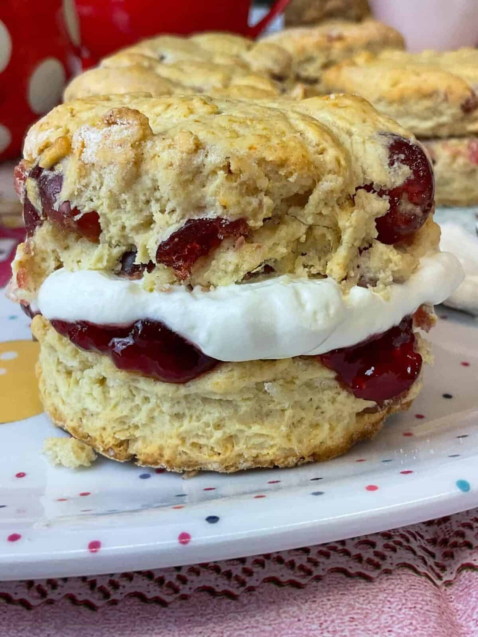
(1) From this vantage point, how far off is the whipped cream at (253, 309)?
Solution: Relative to the camera, the whipped cream at (253, 309) sits at a depth of 17 cm.
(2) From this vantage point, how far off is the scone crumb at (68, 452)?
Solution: Relative to the camera, the scone crumb at (68, 452) sits at a depth of 18 cm.
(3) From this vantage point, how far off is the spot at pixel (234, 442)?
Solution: Relative to the camera, the spot at pixel (234, 442) sits at a depth of 18 cm.
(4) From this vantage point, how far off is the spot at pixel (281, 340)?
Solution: Relative to the camera, the spot at pixel (281, 340) sits at a depth of 17 cm.
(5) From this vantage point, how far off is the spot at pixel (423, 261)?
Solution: Relative to the camera, the spot at pixel (423, 261) sits at a depth of 18 cm.
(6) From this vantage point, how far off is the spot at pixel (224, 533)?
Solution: Relative to the camera, the spot at pixel (224, 533) sits at a depth of 16 cm.
